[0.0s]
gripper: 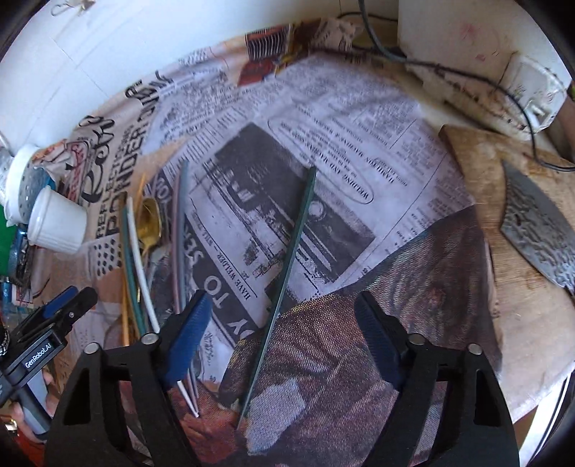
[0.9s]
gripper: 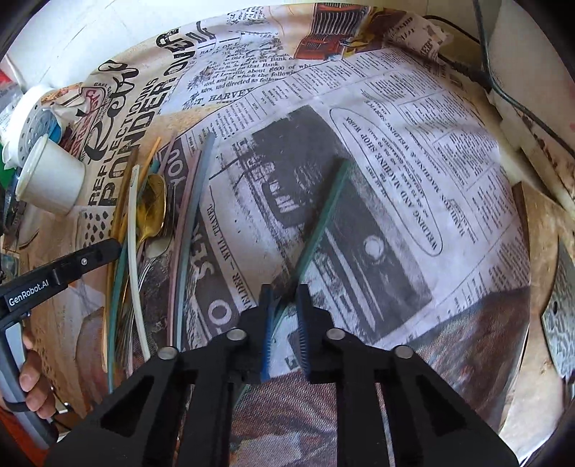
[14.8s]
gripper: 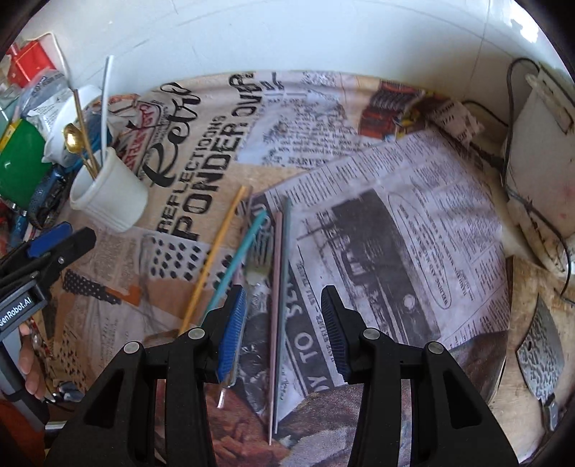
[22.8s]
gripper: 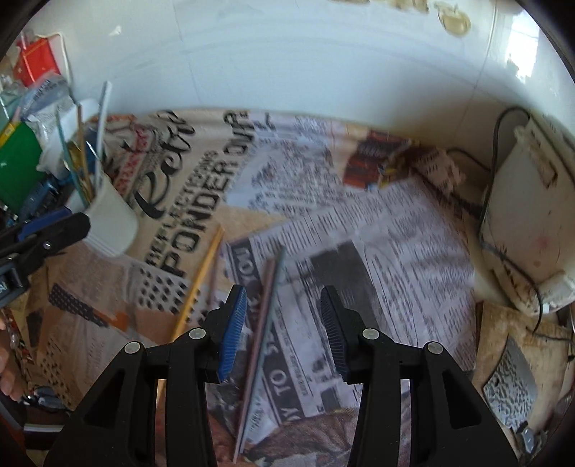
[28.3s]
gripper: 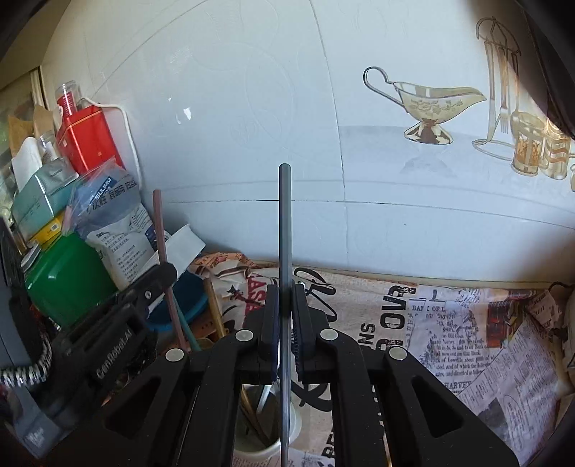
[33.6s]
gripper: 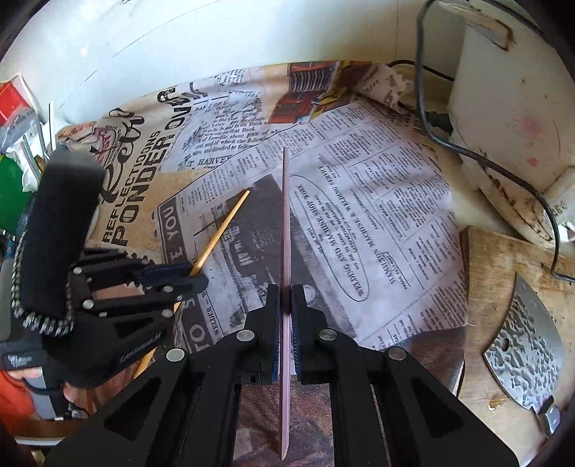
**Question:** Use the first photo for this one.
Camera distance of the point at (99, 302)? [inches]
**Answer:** Approximately 7.9 inches.

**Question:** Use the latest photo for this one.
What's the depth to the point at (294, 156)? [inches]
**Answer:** Approximately 8.9 inches.

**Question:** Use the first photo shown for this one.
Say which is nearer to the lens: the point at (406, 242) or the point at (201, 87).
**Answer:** The point at (406, 242).

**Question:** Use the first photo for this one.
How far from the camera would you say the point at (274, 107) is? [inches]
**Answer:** Approximately 8.4 inches.

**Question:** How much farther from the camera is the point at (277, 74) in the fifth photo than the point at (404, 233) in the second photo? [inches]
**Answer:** 2.5 inches.

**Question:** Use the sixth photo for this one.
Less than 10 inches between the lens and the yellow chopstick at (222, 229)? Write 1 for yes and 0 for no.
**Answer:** 1

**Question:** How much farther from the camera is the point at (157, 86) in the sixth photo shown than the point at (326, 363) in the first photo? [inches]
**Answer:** 5.7 inches.

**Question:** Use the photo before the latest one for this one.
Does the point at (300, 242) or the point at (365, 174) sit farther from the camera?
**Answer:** The point at (300, 242).

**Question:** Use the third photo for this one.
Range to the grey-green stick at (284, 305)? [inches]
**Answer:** Approximately 7.5 inches.

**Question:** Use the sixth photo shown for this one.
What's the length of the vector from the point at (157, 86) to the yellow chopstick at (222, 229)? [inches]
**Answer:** Approximately 12.7 inches.

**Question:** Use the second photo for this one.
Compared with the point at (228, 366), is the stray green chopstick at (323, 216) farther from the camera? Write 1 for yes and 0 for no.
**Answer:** 1

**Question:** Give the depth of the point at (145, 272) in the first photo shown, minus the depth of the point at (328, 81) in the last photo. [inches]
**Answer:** -2.4 inches.

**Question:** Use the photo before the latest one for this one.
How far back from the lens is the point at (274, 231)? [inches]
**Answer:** Approximately 13.4 inches.

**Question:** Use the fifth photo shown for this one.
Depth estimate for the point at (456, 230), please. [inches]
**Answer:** Approximately 8.7 inches.

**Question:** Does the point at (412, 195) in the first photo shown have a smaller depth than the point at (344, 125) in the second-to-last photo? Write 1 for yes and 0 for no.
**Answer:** 1

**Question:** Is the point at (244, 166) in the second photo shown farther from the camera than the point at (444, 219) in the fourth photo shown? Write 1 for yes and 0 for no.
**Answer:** 0

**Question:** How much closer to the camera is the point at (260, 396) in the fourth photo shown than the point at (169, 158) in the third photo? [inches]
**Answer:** 4.8 inches.

